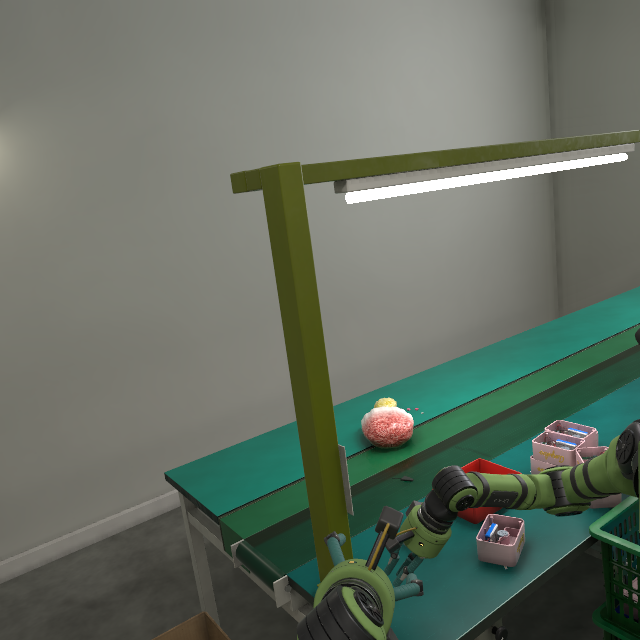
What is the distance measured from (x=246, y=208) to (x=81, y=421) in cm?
140.6

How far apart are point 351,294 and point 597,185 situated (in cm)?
230.6

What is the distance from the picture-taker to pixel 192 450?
326.9cm

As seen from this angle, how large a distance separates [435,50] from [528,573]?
3.659 m

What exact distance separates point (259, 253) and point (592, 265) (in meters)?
2.930

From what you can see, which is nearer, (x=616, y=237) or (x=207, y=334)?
(x=207, y=334)

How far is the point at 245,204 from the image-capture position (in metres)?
3.307

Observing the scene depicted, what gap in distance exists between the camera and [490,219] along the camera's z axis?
4.529 meters

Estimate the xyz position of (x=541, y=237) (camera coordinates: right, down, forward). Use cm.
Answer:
(183.1, -68.2, 492.7)

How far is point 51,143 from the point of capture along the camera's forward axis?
2704 millimetres

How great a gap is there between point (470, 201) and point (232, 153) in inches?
76.88

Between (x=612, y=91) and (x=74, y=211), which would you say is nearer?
(x=74, y=211)

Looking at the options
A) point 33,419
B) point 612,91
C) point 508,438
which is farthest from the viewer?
point 612,91

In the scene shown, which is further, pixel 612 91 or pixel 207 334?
pixel 612 91

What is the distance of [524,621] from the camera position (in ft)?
6.923

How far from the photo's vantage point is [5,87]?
2576 mm

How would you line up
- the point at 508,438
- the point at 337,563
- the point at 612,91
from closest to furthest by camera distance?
the point at 337,563
the point at 508,438
the point at 612,91

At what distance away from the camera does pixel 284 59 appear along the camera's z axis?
132.20 inches

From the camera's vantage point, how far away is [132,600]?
2.509 meters

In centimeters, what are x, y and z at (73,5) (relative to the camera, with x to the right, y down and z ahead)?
(-111.7, -142.4, 270.0)

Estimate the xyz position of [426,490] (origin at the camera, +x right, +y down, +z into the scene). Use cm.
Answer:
(28.8, 46.1, 161.2)

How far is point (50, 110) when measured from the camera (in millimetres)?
2688

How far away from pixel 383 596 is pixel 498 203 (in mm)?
4322
